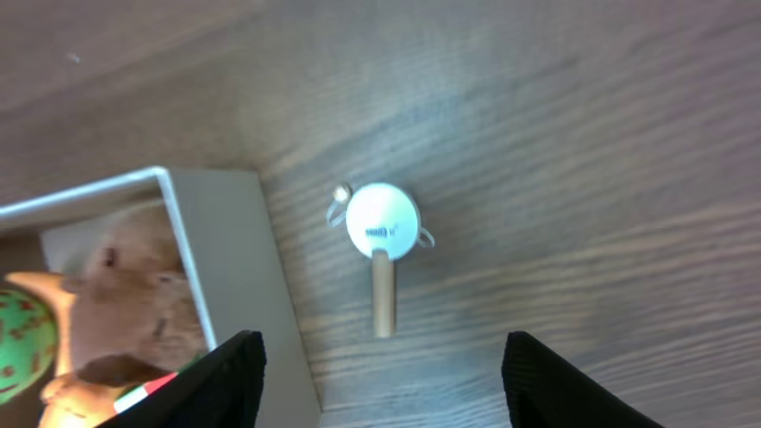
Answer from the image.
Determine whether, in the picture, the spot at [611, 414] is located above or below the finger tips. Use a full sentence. The spot at [611, 414] appears below the finger tips in the picture.
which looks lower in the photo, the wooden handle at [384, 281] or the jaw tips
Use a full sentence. The jaw tips are lower in the photo.
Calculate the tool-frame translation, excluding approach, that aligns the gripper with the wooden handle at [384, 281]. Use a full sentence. The sideways and vertical offset from the gripper's axis to the wooden handle at [384, 281] is 0.004 meters to the right and 0.077 meters down.
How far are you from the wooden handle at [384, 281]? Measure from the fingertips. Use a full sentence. The distance separating the wooden handle at [384, 281] from the fingertips is 0.162 meters.
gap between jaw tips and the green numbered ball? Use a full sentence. The Euclidean distance from the gripper fingertips to the green numbered ball is 0.227 meters.
